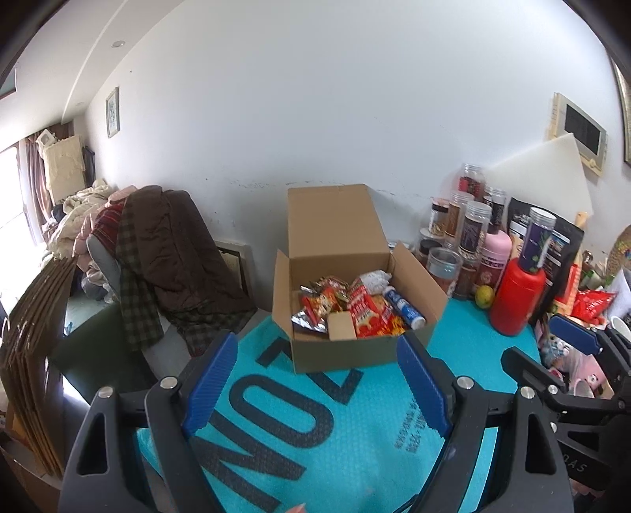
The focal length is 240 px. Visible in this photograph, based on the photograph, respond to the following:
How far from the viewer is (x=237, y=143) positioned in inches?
30.91

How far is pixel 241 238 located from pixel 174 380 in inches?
38.81

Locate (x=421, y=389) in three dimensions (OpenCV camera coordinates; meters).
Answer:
(0.043, 0.050, 0.082)

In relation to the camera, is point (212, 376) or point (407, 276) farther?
point (407, 276)

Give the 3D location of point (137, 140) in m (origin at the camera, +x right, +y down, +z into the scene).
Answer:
(-1.103, -0.784, 1.054)

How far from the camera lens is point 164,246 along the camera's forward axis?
2.278 ft

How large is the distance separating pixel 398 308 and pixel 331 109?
569 millimetres

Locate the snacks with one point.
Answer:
(355, 312)

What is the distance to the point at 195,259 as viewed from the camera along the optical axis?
832 millimetres

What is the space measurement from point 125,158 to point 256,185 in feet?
4.23

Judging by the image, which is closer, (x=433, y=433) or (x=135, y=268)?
(x=433, y=433)

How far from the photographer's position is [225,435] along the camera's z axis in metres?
0.26

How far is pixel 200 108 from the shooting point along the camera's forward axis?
769mm

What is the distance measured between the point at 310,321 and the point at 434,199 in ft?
1.47

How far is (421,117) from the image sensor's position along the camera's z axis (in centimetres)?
50.0

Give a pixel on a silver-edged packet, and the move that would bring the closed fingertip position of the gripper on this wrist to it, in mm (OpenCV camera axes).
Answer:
(305, 320), offset (-16, 62, 299)

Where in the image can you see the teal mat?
[355,442]

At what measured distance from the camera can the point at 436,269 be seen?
46.7 centimetres

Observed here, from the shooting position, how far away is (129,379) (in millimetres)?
712

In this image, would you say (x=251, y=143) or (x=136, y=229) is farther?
(x=251, y=143)
